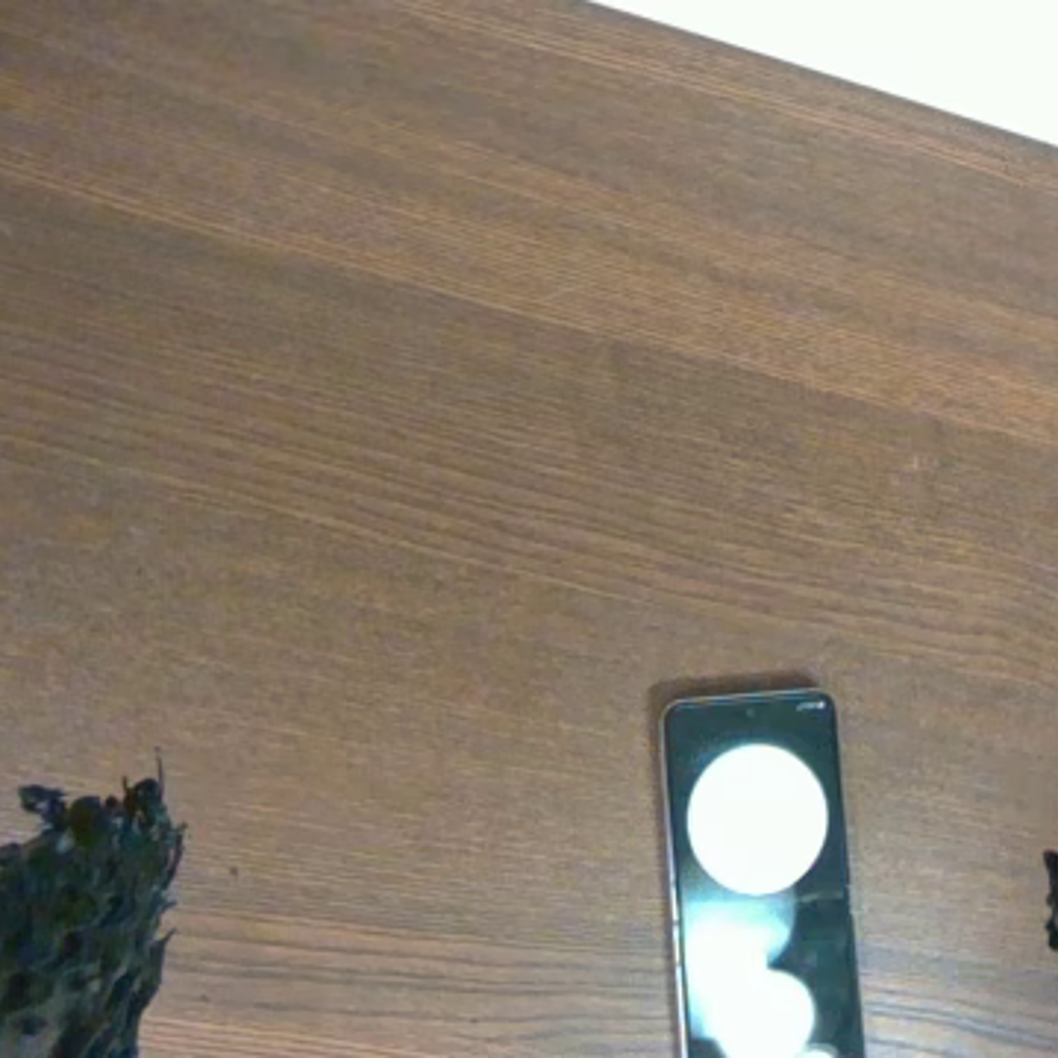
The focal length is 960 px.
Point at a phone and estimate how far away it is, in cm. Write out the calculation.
Position in the image: (750, 745)
Opposite edges: (671, 883), (847, 872)
Apparent size = √((847 - 671)² + (883 - 872)²) = 176 px
Physical size ≈ 7.0 cm
Distance from the camera = focal length × physical size / apparent size = 960 × 7.0 / 176 = 38.2 cm
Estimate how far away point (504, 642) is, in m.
0.369
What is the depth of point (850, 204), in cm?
42.4
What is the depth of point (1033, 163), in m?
0.445
